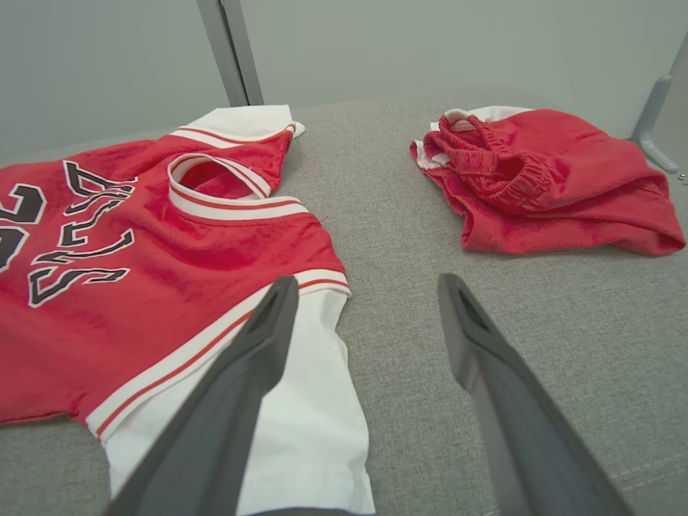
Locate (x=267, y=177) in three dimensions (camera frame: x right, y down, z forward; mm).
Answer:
(-66, -70, 307)

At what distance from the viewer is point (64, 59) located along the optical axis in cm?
67.5

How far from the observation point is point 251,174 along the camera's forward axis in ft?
0.982

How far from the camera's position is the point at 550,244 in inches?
9.33

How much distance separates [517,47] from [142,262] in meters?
0.861

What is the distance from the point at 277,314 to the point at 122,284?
0.633 ft

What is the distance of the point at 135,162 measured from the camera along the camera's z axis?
32.7 centimetres

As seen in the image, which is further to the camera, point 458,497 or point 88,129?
point 88,129

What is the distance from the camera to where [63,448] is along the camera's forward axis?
187mm

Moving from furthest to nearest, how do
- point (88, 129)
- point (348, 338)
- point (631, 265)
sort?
1. point (88, 129)
2. point (631, 265)
3. point (348, 338)

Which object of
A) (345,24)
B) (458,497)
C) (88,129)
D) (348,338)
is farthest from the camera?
(88,129)

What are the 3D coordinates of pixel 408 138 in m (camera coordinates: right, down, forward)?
(0.067, -0.124, 0.364)

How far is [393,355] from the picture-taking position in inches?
8.08

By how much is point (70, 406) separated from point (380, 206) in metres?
0.235

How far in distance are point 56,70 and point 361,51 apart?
0.610m

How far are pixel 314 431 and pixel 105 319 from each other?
147mm

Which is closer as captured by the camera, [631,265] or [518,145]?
[631,265]

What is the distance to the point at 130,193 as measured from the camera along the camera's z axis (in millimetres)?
289

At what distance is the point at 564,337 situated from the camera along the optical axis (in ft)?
0.674

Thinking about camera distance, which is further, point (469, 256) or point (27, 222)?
point (27, 222)

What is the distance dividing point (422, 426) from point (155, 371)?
0.480ft

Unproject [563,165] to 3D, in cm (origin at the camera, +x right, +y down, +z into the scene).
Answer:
(16.0, -6.8, 25.0)

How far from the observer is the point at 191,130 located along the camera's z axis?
34.8 cm
